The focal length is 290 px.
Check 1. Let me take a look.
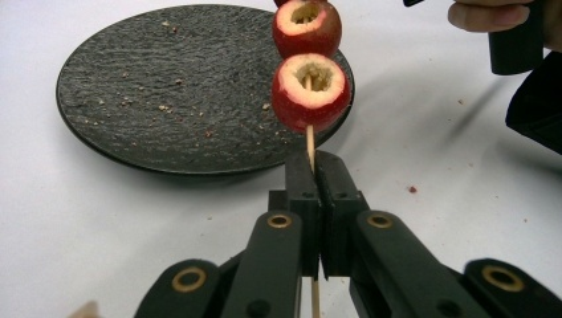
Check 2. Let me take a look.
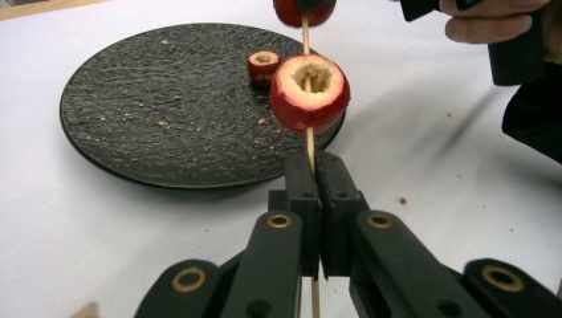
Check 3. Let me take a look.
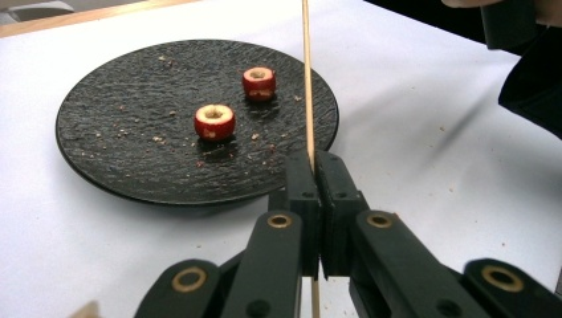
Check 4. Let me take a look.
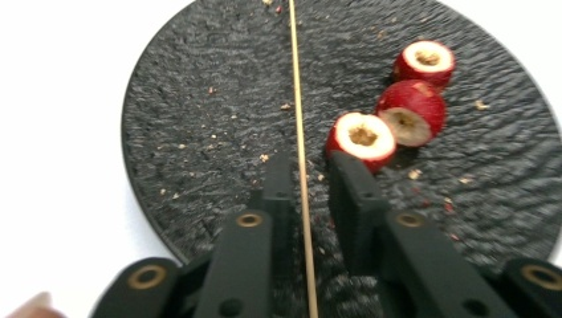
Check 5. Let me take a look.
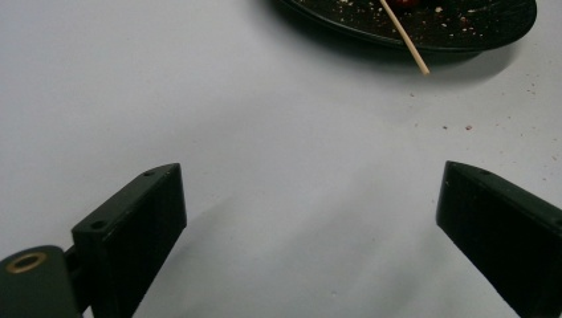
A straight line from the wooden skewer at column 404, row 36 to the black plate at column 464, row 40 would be 44 millimeters long.
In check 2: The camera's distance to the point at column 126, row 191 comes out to 178 millimeters.
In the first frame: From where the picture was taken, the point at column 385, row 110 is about 237 millimeters away.
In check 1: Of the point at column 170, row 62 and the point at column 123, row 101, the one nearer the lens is the point at column 123, row 101.
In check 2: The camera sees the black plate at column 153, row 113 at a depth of 211 millimeters.
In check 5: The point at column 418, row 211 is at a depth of 127 millimeters.
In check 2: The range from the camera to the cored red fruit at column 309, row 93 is 90 millimeters.
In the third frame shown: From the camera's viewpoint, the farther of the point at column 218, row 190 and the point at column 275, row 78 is the point at column 275, row 78.
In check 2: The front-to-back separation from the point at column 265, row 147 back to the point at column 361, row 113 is 58 millimeters.
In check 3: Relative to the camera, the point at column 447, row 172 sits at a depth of 226 millimeters.
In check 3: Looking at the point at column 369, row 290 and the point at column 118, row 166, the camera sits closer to the point at column 369, row 290.
